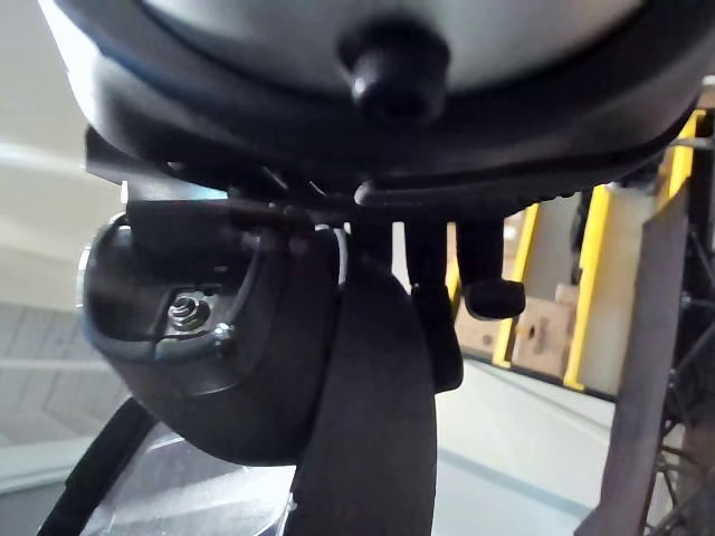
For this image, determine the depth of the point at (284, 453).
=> 72 mm.
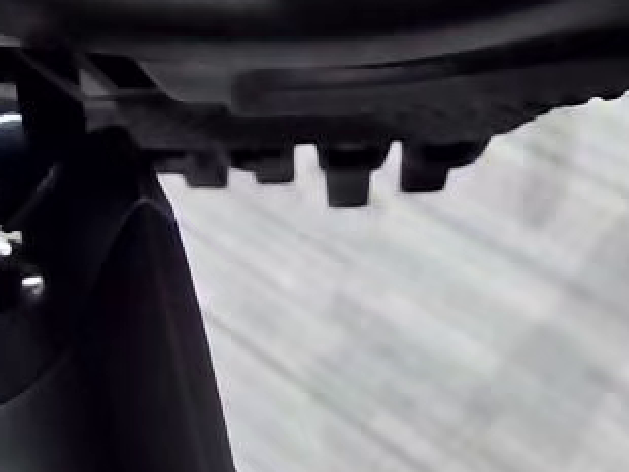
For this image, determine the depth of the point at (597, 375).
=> 571 mm.
